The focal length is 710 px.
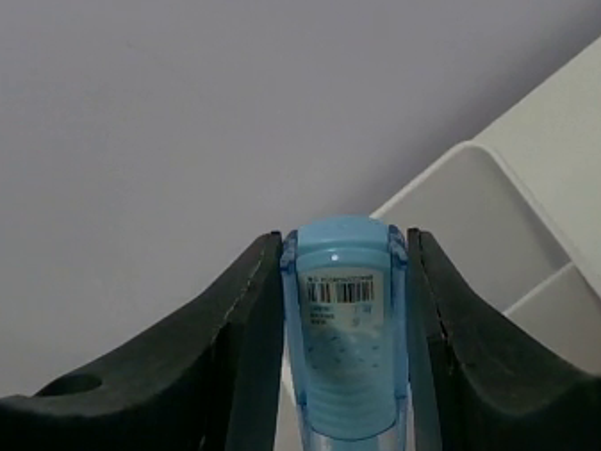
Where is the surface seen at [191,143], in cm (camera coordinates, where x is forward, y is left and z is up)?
(44.3, 6.7, 5.1)

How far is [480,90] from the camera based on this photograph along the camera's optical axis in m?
0.44

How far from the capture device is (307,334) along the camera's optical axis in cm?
14.7

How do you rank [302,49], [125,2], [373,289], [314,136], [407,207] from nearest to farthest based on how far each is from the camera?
[373,289] < [407,207] < [125,2] < [302,49] < [314,136]

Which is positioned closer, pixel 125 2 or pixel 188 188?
pixel 125 2

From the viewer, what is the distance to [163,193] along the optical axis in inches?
18.19

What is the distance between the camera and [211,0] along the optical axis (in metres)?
0.39

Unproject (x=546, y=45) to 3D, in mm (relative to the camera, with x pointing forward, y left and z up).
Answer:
(431, -158, 115)

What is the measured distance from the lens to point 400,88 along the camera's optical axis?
437 mm

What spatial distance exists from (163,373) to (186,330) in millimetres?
15

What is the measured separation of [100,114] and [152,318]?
6.42 inches

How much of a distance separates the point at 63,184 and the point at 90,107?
56 millimetres

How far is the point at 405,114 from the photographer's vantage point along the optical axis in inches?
17.65

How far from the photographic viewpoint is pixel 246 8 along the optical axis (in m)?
0.40

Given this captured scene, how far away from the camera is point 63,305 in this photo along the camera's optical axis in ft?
1.66

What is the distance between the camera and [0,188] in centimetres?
44.7

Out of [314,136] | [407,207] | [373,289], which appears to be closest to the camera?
[373,289]

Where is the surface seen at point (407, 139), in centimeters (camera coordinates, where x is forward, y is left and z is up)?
(45.9, -7.1, 5.7)

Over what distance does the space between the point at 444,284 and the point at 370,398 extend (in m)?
0.05

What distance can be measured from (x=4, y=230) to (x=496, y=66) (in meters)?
0.33

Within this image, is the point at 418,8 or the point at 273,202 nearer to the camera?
the point at 418,8

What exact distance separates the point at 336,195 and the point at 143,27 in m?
0.17

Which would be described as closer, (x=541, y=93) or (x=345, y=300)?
(x=345, y=300)
